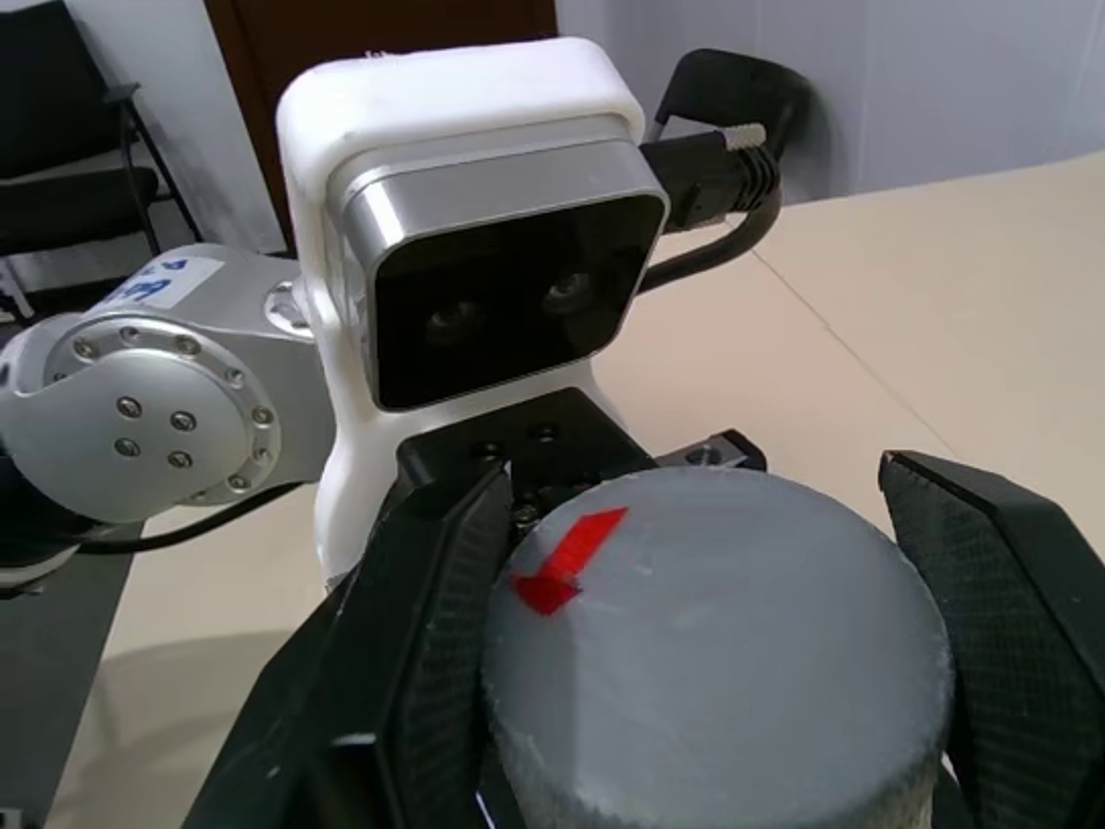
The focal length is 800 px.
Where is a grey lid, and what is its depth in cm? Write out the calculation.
Pixel: (722, 722)
Endpoints: (485, 683), (949, 683)
Size in pixels = 949 − 485 = 464 px
Actual size ≈ 4.2 cm
Depth = focal length × actual size ÷ size in pixels = 800 × 4.2 ÷ 464 = 7.2 cm
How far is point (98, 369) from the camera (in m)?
0.179
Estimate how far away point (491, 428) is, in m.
0.137
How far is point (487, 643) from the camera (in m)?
0.079
